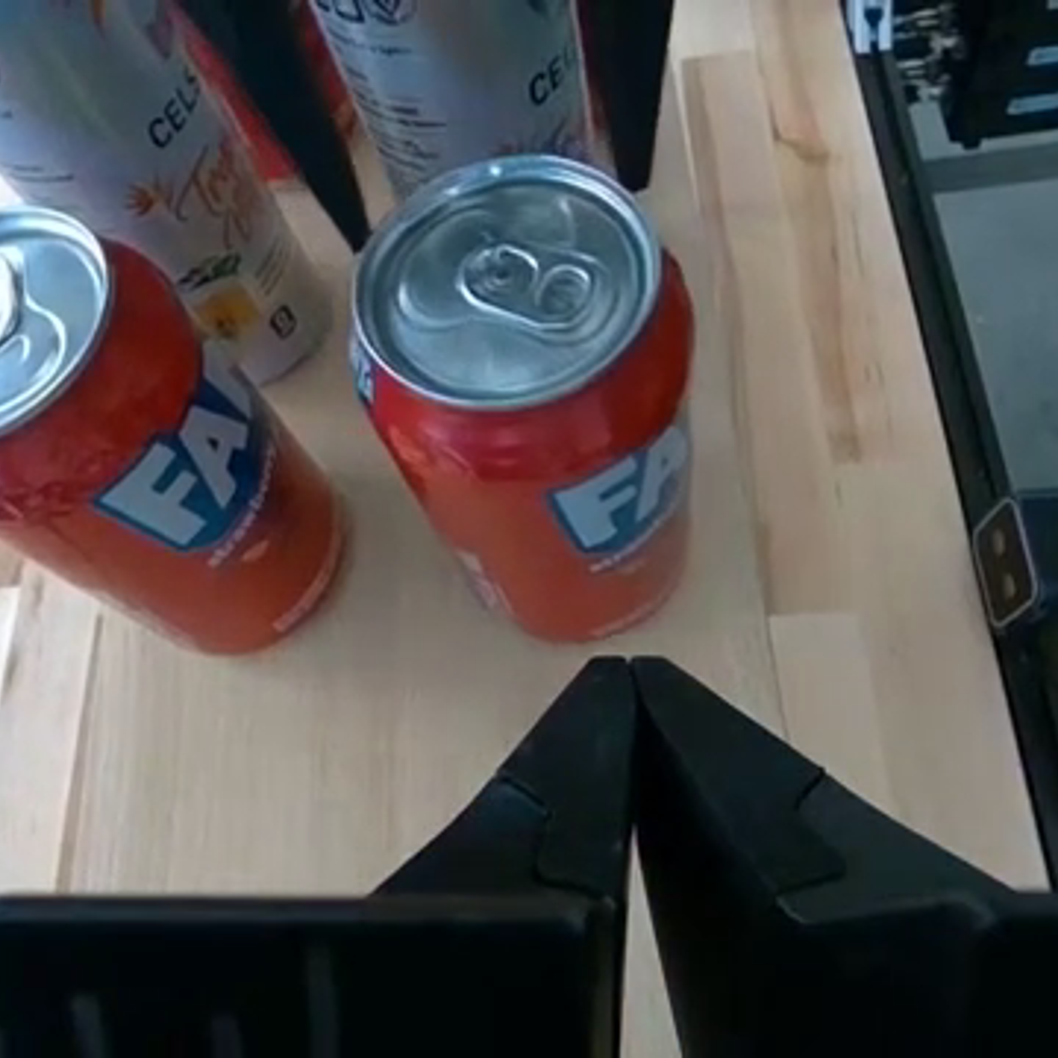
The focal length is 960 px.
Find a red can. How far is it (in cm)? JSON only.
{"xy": [74, 427], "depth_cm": 17.5}
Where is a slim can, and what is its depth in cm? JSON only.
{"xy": [60, 77], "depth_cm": 20.2}
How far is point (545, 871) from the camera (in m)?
0.060
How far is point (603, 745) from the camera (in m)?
0.081
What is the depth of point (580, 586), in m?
0.219
